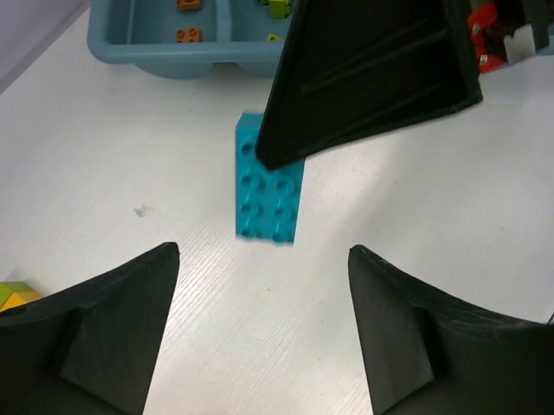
[request] If the camera focused exactly on the cyan lego @ (x=266, y=194), would the orange brick @ (x=189, y=35) be blurred because it lies in front of the focus or behind the focus?
1. behind the focus
2. in front of the focus
[reply] 1
[request] If an object sitting exactly at the photo's centre swapped places with the orange brick @ (x=189, y=35), which way would that object move, right or left?
1. right
2. left
[reply] 2
[request] If a photographer sorted just the cyan lego @ (x=266, y=194) and the orange brick @ (x=189, y=35) into near and far layers, would the cyan lego @ (x=266, y=194) go in the foreground or the background?
1. the background
2. the foreground
[reply] 2
[request] After a quarter turn to the right, which edge would the orange brick @ (x=189, y=35) be closer to, the top or bottom?
1. top
2. bottom
[reply] 1
[request] If this photo were flipped upside down, would the orange brick @ (x=189, y=35) appear above the cyan lego @ (x=266, y=194)?
1. no
2. yes
[reply] 1
